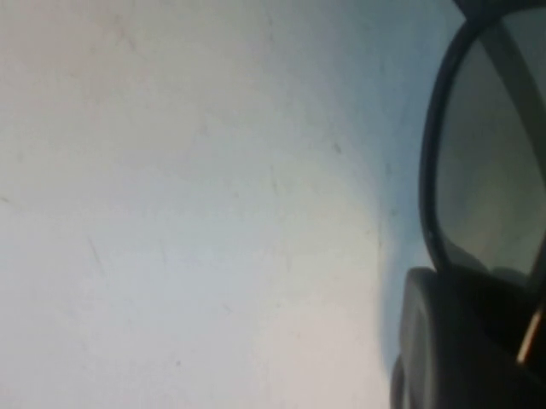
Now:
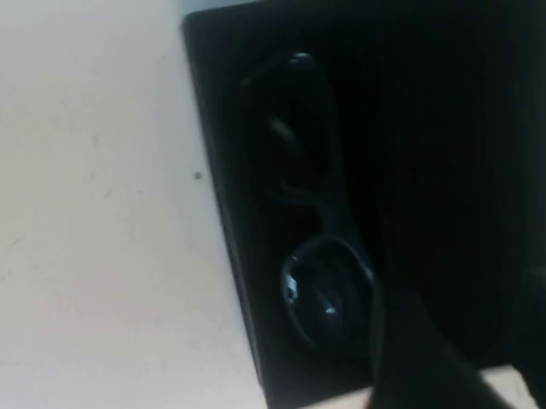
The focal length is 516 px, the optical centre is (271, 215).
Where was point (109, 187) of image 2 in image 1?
out of view
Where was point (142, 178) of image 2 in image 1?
out of view
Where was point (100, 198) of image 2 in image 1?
out of view
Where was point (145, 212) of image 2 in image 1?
out of view
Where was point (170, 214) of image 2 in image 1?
out of view
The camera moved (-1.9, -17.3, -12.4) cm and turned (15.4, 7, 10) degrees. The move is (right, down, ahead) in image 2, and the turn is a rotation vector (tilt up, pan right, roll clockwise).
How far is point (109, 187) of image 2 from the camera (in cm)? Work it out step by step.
Match in image 1: out of view, so can't triangulate
Estimated depth ≈ 22.3 cm
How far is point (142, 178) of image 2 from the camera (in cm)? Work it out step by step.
Match in image 1: out of view, so can't triangulate
Estimated depth ≈ 22.4 cm
